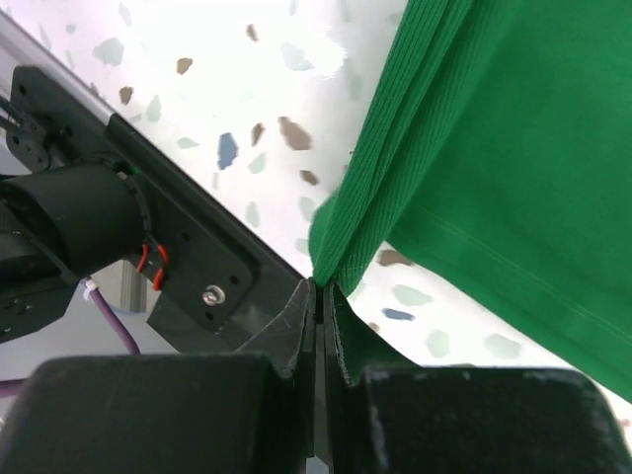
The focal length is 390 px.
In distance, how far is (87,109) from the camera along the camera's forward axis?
0.787 feet

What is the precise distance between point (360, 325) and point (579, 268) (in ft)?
0.396

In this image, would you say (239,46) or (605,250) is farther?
(239,46)

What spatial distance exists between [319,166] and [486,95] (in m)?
0.082

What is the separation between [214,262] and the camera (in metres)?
0.236

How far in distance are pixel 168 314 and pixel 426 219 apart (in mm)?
200

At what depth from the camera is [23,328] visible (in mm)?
177

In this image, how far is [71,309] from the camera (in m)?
0.348

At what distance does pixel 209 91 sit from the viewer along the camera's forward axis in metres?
0.204

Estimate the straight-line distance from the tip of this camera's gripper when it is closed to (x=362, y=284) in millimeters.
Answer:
69

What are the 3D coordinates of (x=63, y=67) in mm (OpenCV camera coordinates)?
(-162, -109, 238)

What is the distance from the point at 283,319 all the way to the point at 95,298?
0.862 ft

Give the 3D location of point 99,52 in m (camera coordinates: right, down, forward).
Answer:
(-0.131, -0.111, 0.223)

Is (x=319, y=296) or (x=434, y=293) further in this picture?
(x=434, y=293)

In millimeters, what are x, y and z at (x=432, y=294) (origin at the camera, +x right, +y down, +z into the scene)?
(56, 27, 200)

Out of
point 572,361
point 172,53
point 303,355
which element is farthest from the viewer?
point 172,53

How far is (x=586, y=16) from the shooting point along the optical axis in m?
0.133

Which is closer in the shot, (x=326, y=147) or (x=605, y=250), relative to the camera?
(x=605, y=250)

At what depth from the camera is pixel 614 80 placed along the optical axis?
136mm

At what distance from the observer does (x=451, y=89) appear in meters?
0.137

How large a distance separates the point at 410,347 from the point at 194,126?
0.173m

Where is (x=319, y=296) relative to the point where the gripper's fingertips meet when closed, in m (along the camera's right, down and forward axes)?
(0.000, 0.001, -0.011)

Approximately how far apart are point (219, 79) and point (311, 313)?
14.8 cm

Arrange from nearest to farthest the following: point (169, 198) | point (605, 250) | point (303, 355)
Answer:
1. point (303, 355)
2. point (605, 250)
3. point (169, 198)

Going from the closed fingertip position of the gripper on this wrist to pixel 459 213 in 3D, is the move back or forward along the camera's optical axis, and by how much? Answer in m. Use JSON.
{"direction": "forward", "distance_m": 0.027}

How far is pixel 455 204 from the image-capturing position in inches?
6.93

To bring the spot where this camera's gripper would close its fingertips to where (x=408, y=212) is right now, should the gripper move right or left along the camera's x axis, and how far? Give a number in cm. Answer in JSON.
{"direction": "right", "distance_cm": 4.2}
